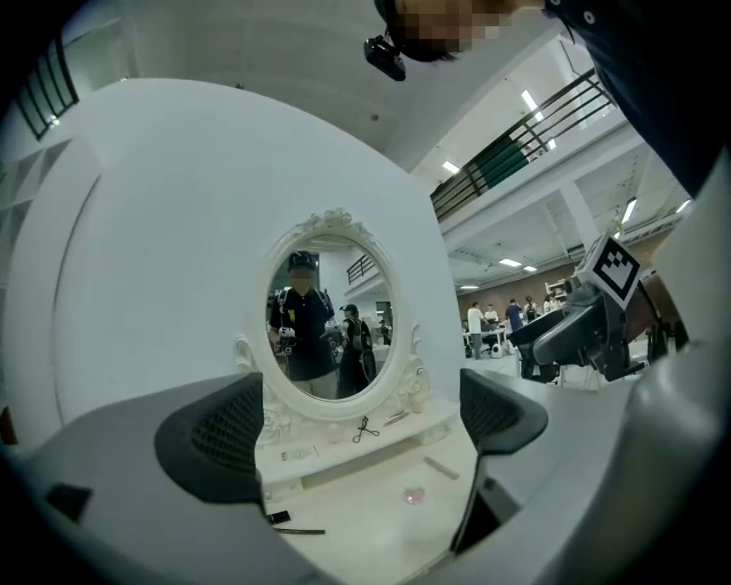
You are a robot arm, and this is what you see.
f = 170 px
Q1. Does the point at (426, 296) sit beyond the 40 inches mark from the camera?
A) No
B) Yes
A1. A)

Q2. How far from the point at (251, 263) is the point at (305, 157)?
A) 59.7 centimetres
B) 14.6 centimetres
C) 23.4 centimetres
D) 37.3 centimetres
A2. A)

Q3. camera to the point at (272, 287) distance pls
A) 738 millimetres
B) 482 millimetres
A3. B)

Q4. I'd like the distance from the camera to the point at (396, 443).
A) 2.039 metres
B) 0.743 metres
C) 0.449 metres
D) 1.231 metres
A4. C)

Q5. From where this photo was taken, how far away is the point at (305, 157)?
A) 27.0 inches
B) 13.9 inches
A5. A)

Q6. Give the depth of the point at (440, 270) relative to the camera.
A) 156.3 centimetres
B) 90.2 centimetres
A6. B)

